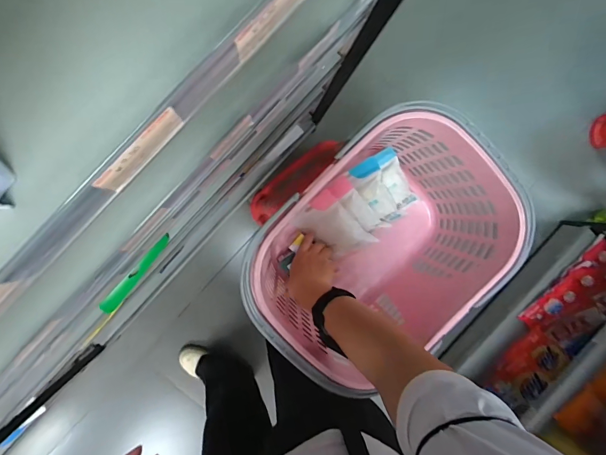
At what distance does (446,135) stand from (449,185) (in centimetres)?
14.4

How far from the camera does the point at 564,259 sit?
3.984ft

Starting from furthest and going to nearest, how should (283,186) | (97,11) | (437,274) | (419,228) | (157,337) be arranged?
(157,337) > (283,186) > (419,228) > (437,274) > (97,11)

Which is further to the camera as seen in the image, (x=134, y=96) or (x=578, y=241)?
(x=578, y=241)

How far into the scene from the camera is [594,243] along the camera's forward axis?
123.0cm

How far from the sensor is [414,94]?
2011 mm

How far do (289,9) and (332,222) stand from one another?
48.2 centimetres

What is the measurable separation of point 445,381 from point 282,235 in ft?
1.608

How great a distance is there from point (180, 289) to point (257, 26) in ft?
3.944

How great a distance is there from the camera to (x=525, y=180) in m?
1.470

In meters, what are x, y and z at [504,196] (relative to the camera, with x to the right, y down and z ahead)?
(0.299, -0.046, 0.556)

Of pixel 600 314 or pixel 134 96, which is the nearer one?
pixel 134 96

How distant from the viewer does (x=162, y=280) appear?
1022 mm

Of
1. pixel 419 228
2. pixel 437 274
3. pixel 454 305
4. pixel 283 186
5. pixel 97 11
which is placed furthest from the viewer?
pixel 283 186

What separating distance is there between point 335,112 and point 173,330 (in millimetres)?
906

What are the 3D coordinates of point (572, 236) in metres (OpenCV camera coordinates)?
(0.904, 0.032, 1.258)

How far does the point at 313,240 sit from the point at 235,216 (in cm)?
54.8

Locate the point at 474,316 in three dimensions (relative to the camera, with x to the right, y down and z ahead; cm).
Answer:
(56.3, 29.3, 122.3)

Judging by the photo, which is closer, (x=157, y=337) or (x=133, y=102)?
(x=133, y=102)

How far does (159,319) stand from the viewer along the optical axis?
4.241 feet

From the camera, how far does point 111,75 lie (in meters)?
0.198

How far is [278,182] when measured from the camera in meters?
1.130

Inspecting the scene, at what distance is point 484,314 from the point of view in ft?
3.981
